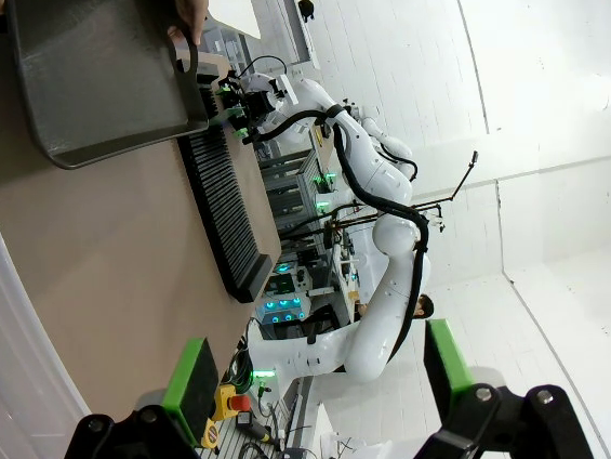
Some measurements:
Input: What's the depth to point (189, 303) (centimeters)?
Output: 60.9
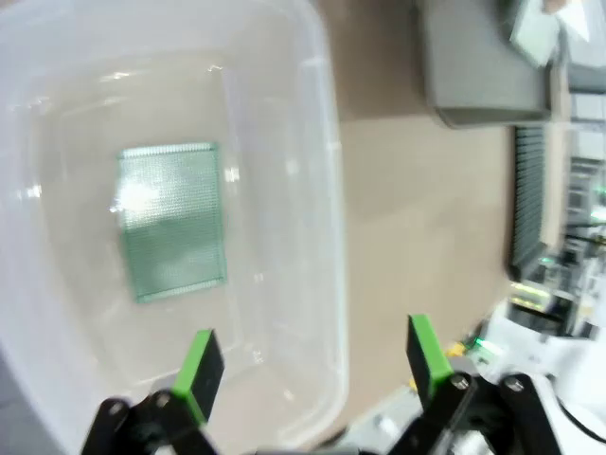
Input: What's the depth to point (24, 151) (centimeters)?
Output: 18.6
